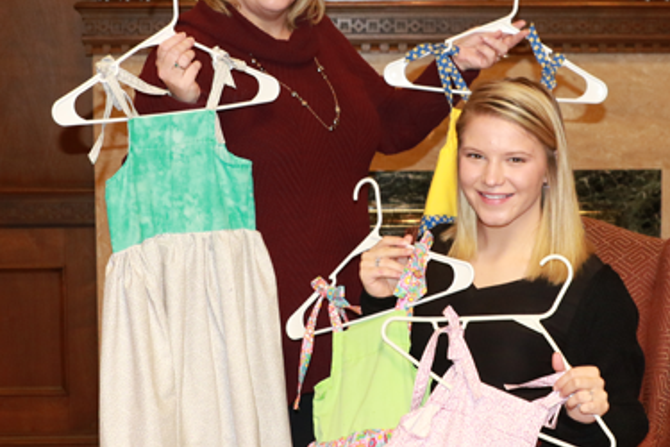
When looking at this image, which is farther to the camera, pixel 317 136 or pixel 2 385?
pixel 2 385

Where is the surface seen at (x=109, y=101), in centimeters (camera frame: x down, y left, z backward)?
(-23, 42, -202)

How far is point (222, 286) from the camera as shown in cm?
198

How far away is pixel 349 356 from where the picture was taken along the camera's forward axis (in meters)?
1.98

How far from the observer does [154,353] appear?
1.96m

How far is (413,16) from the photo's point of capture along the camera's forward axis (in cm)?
355

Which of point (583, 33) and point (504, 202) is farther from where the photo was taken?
point (583, 33)

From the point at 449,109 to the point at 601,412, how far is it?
0.89m

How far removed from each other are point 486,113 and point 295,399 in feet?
2.21

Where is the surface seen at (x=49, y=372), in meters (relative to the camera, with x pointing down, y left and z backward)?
(0.55, 1.05, -3.96)

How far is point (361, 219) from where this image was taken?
219 centimetres

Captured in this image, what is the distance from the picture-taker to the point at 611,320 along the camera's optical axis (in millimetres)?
1849

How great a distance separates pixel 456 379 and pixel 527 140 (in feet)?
1.55

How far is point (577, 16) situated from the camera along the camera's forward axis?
3540 mm

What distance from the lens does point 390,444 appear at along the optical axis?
5.79 feet

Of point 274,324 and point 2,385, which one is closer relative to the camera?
point 274,324

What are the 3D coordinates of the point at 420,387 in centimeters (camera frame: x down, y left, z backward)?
(28, -15, -182)

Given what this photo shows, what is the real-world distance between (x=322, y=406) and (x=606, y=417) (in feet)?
1.78

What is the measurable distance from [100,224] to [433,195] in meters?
1.79

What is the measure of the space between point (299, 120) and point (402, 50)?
1.61m

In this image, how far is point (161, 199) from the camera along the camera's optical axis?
1.97m
